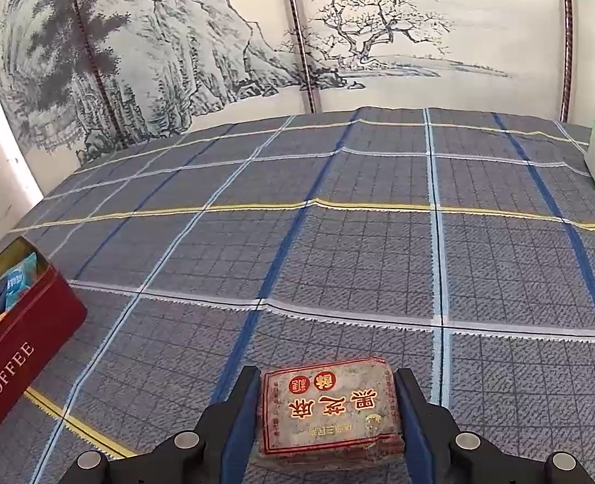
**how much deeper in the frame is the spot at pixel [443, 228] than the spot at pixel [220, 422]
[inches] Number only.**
5.4

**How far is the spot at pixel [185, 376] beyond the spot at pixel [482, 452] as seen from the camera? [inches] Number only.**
4.1

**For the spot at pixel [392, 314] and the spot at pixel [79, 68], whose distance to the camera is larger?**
spot at pixel [79, 68]

